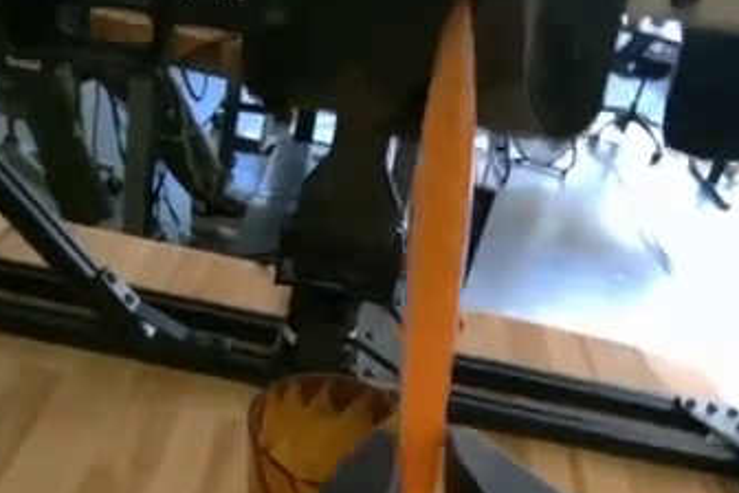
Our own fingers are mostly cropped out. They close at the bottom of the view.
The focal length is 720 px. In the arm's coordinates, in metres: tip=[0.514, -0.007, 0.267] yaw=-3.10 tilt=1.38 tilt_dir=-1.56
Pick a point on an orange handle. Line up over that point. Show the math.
Orange handle: pixel (423, 408)
Going straight down, the gripper lands at: (437, 467)
Offset right in the image ≈ -0.004 m
Offset up in the image ≈ 0.005 m
Image right, in the arm's axes = (cos(yaw), sin(yaw)) = (cos(-3.10), sin(-3.10)) = (-0.999, -0.042)
Image up, in the arm's axes = (-sin(yaw), cos(yaw)) = (0.042, -0.999)
Move = offset right · image right + offset up · image up = -0.004 · (-0.999, -0.042) + 0.005 · (0.042, -0.999) = (0.004, -0.005) m
New position = tip + move = (0.514, -0.007) + (0.004, -0.005) = (0.518, -0.012) m
Length of the move = √(0.004² + (-0.005)²) = 0.006 m
Lined up to begin with (within 0.02 m)? 0.006 < 0.02, so yes
